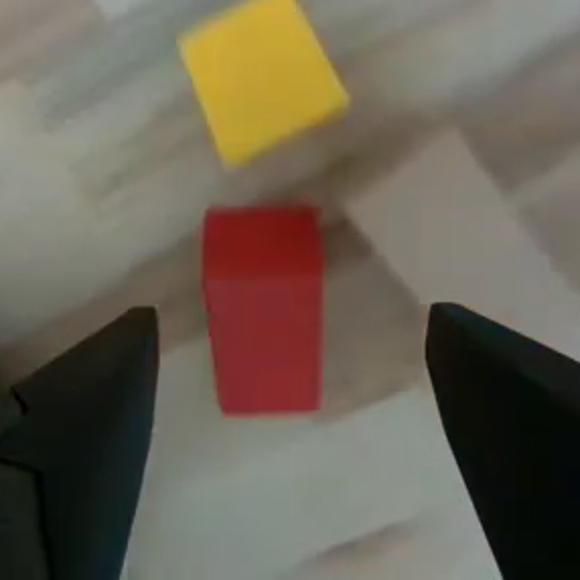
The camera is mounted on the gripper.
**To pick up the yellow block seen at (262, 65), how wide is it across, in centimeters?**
3.0

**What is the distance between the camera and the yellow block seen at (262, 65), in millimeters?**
151

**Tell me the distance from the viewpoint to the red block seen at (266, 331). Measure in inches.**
6.5

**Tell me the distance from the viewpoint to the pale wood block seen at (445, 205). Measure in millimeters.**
179

